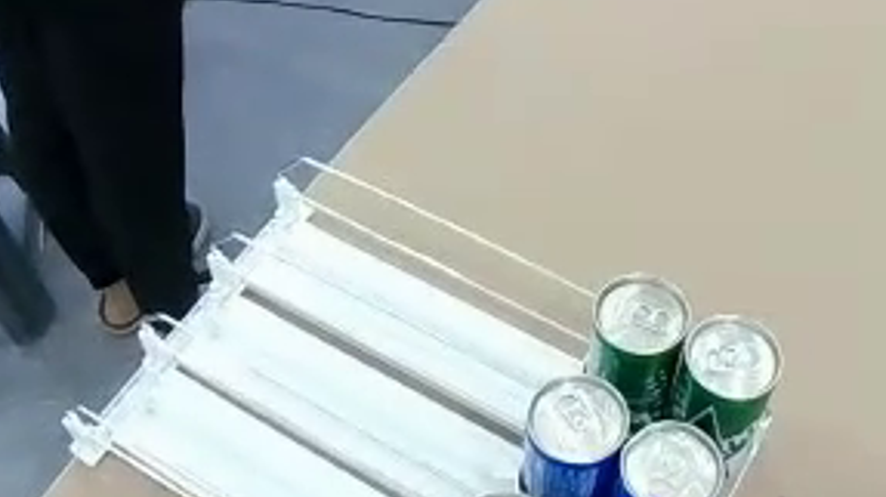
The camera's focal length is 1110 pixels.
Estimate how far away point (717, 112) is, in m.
0.85
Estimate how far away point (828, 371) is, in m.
0.73
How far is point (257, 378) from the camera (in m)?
0.73
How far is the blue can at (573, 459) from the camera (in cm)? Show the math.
Physical size ≈ 4.7 cm
Edge pixels: (526, 448), (617, 470)
Size in pixels = sqrt((617 - 526)^2 + (470 - 448)^2) = 94 px
Distance = focal length * physical size / size in pixels = 1110 * 4.7 / 94 = 55.5 cm
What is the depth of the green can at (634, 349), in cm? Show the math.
Physical size ≈ 4.4 cm
Edge pixels: (594, 342), (676, 358)
Size in pixels = sqrt((676 - 594)^2 + (358 - 342)^2) = 84 px
Distance = focal length * physical size / size in pixels = 1110 * 4.4 / 84 = 58.1 cm
